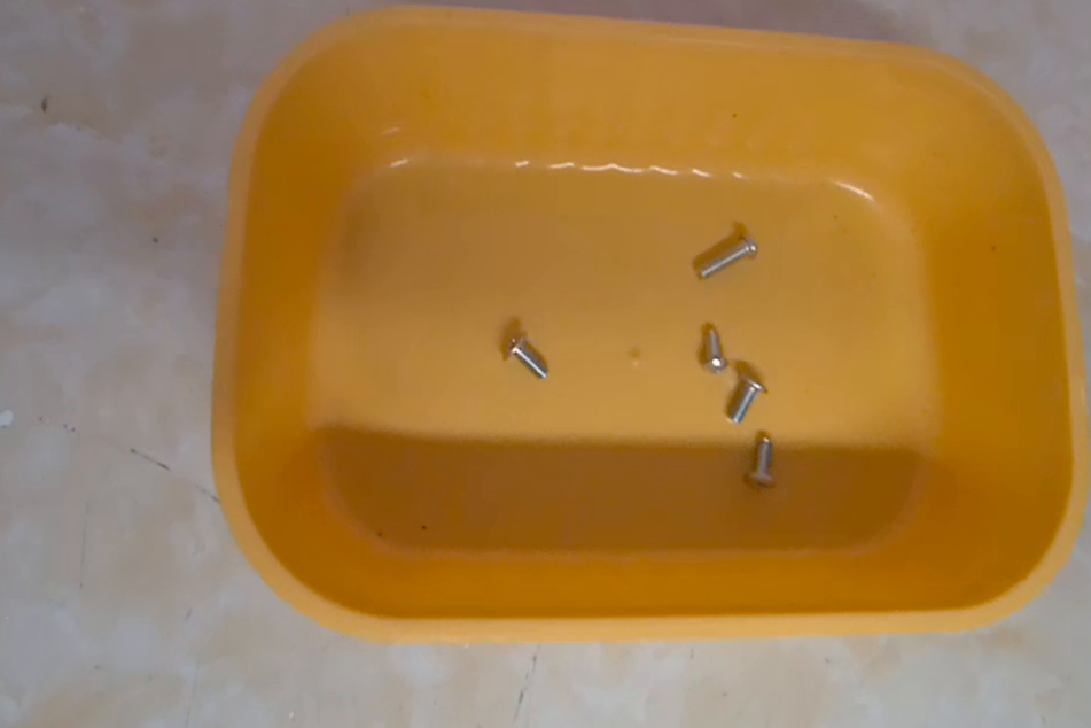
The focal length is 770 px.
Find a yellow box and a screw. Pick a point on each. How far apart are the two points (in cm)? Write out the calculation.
Yellow box: pixel (492, 170), depth ~ 27.9 cm
Screw: pixel (737, 247), depth ~ 28.4 cm
Gap in the image plane ~ 9.3 cm
Depth gap = 28.4 - 27.9 = 0.5 cm
Distance = sqrt(gap in the image plane**2 + depth gap**2) = sqrt(9.3**2 + 0.5**2) = 9.3 cm
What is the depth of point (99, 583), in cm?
24.7
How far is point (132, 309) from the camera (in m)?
0.26
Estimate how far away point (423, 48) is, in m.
0.23
